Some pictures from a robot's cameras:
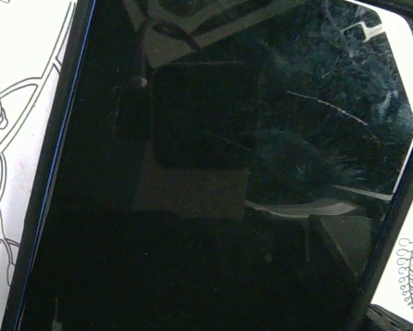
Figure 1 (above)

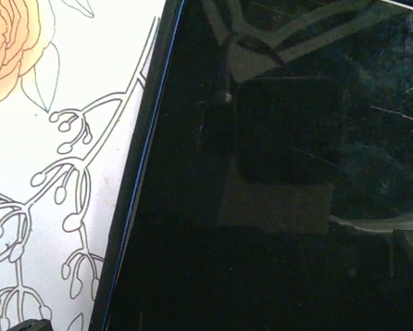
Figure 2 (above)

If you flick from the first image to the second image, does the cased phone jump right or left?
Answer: right
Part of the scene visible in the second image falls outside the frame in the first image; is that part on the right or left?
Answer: left
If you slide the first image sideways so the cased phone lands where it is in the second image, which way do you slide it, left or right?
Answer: right
